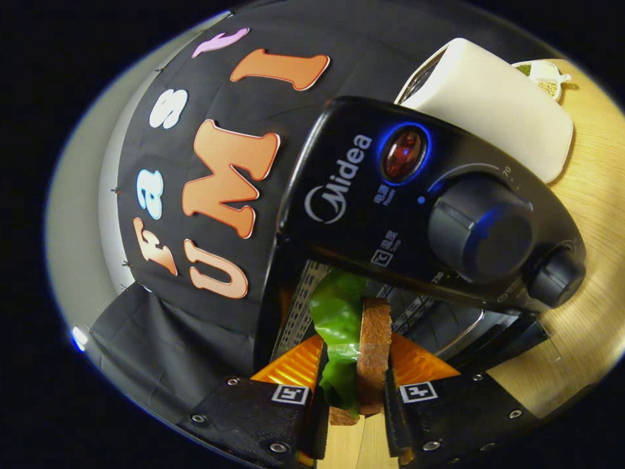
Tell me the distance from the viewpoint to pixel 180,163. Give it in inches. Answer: 22 in
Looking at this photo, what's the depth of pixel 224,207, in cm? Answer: 60 cm
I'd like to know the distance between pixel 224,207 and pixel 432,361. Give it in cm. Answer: 64 cm
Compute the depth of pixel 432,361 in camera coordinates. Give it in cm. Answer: 8 cm
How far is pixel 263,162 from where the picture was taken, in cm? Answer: 52 cm
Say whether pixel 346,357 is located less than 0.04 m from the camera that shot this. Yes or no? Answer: no
